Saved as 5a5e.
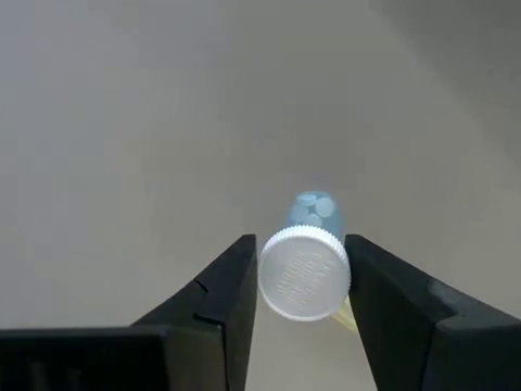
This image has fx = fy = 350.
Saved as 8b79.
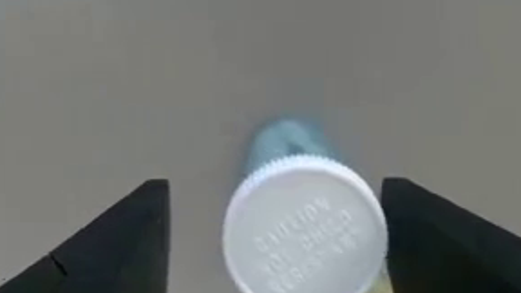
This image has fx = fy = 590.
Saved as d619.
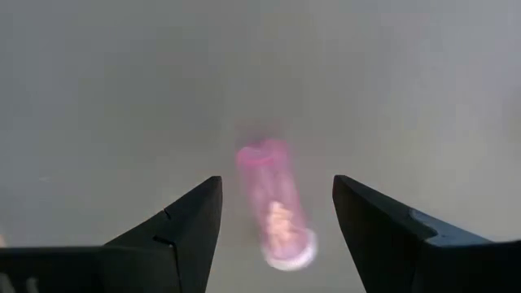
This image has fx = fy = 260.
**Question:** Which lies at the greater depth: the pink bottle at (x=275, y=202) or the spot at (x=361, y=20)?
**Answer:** pink bottle at (x=275, y=202)

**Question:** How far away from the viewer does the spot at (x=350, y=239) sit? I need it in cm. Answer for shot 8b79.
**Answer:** 11.1

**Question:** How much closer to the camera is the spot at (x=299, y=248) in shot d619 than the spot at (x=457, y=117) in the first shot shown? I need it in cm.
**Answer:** 2.2

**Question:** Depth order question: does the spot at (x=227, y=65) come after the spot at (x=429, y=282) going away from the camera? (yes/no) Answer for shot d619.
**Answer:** Yes

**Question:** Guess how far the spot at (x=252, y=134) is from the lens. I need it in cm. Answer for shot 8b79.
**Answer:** 15.6

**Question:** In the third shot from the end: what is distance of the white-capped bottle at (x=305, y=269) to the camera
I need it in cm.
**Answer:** 9.0

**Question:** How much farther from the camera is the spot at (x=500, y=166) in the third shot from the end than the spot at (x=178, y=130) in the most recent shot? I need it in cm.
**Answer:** 4.3

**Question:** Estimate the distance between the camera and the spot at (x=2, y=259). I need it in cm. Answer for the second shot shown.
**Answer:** 16.3

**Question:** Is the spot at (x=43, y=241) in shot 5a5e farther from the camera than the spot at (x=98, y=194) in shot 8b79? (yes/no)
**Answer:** Yes

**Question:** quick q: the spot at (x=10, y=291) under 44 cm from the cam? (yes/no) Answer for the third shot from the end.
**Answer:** Yes

